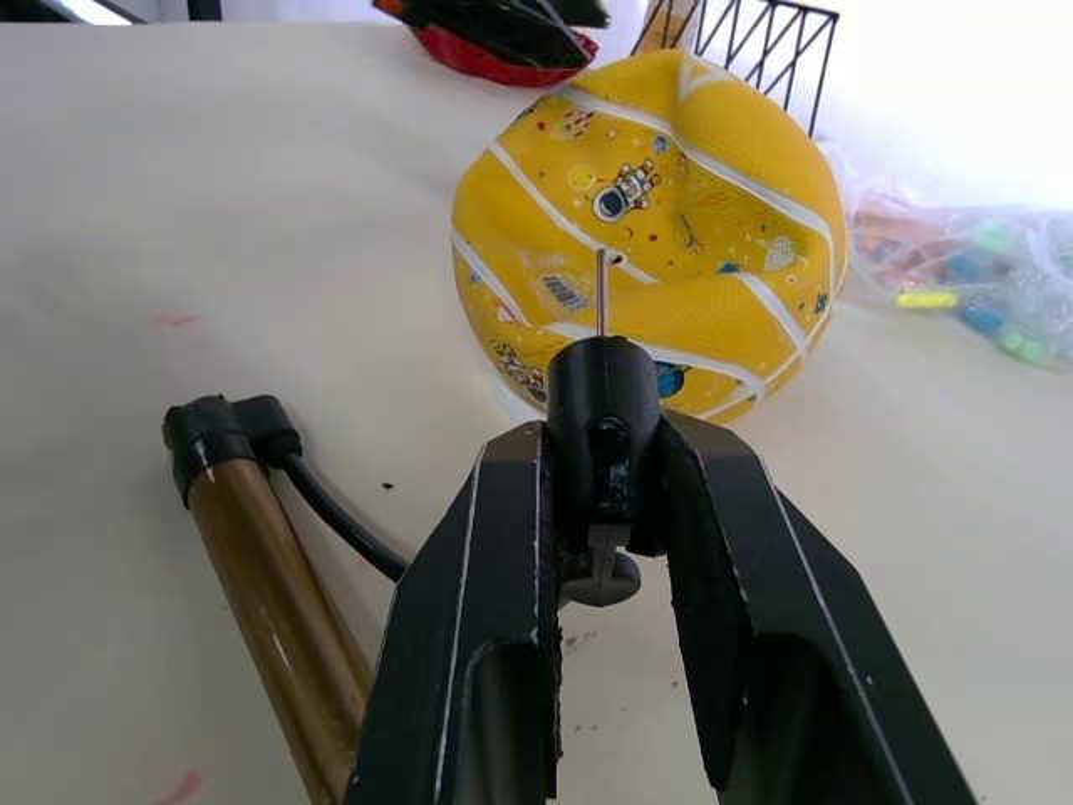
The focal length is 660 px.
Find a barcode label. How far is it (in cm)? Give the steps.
Pixel: (564, 292)
Opposite edges: (544, 275), (583, 310)
Size in pixels = sqrt((583 - 544)^2 + (310 - 275)^2) = 52 px
Actual size ≈ 2.3 cm
Distance = focal length * actual size / size in pixels = 660 * 2.3 / 52 = 29.2 cm
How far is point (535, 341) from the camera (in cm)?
25.1
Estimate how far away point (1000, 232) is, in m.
0.520
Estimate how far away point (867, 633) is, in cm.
6.2
